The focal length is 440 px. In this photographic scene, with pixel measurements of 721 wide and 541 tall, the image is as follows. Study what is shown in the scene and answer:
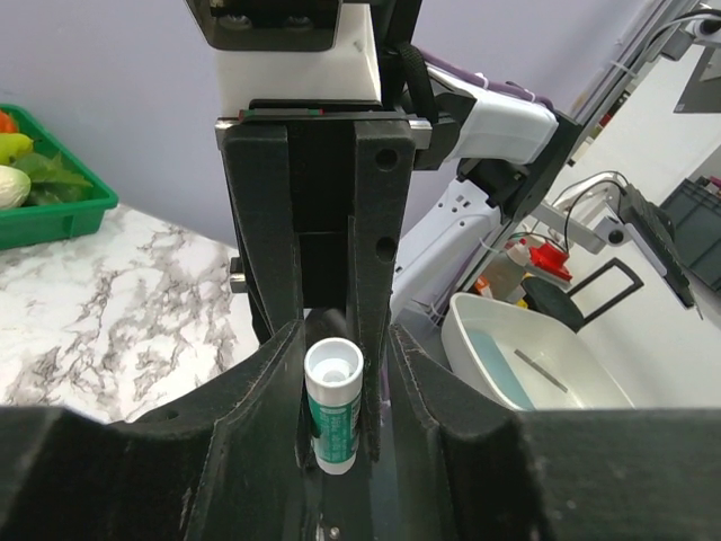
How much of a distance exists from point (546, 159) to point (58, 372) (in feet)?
1.759

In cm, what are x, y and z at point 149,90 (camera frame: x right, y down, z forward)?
(-31.7, -27.4, 64.7)

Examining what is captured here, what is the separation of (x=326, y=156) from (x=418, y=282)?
0.350 metres

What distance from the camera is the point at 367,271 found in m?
0.165

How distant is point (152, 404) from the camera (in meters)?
0.462

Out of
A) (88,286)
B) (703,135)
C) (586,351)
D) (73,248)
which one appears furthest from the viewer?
(703,135)

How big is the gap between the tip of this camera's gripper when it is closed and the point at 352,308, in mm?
24

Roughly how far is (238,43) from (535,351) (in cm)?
92.0

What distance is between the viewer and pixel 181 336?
1.800ft

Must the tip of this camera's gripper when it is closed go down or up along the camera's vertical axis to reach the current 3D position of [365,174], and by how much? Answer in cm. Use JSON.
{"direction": "up", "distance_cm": 5.4}

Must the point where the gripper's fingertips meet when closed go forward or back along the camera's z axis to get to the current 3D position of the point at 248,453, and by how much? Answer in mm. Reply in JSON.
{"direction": "back", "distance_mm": 74}

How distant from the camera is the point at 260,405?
83mm

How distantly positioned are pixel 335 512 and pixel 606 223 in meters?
0.623

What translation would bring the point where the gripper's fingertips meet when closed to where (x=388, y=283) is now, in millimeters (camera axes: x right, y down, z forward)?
(16, -16, 17)

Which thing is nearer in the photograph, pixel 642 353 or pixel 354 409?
pixel 354 409

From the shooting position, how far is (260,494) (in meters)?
0.084

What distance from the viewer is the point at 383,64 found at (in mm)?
238

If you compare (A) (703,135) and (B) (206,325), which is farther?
(A) (703,135)

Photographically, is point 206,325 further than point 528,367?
No

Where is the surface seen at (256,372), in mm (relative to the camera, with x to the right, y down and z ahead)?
(-24, 21, 98)

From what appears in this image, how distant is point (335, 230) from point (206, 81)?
573mm

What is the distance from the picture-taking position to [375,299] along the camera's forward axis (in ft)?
0.544

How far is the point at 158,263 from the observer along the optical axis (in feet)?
2.056

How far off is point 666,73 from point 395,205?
3.424 meters

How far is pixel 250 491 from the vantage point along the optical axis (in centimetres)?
7.7

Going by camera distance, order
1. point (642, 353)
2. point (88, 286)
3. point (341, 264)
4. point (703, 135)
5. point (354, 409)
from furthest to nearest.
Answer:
point (703, 135), point (642, 353), point (88, 286), point (341, 264), point (354, 409)

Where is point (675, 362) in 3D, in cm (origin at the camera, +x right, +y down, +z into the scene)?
(140.8, 39.0, 196.9)
